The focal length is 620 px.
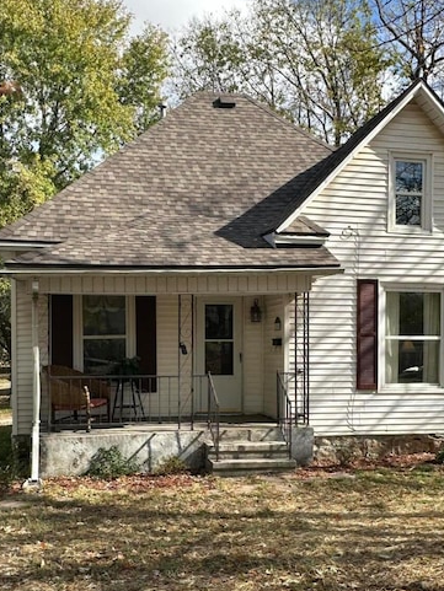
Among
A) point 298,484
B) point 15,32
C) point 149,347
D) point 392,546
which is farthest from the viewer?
point 15,32

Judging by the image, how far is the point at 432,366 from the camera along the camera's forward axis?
11.7 metres

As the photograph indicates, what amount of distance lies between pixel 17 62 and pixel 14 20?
51.0 inches

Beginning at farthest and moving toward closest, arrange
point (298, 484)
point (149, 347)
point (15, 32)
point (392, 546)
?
point (15, 32)
point (149, 347)
point (298, 484)
point (392, 546)

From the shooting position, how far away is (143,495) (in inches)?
338

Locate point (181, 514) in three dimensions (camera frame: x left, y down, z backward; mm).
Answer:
(511, 2760, -7609)

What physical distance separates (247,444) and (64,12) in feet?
62.3

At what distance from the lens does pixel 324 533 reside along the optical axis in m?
6.82

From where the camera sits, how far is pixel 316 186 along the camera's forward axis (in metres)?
11.2

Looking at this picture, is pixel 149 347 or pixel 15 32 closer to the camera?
pixel 149 347

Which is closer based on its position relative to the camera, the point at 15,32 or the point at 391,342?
the point at 391,342

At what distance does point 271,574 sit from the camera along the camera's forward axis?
5.49 metres

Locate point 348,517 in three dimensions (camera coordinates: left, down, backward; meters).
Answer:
(-1.56, 2.75, -7.51)

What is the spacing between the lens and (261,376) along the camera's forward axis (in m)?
12.0

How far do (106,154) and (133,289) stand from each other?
16067 millimetres

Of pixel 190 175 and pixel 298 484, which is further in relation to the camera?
pixel 190 175

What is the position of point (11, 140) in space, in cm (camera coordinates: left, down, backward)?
(762, -553, -2308)

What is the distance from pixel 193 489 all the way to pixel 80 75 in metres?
18.5

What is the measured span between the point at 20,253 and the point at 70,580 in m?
6.27

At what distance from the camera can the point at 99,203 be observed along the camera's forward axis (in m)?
11.7

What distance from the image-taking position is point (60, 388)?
999 cm

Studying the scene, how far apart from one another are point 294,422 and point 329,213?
3732 mm

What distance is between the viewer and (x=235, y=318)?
39.5 ft
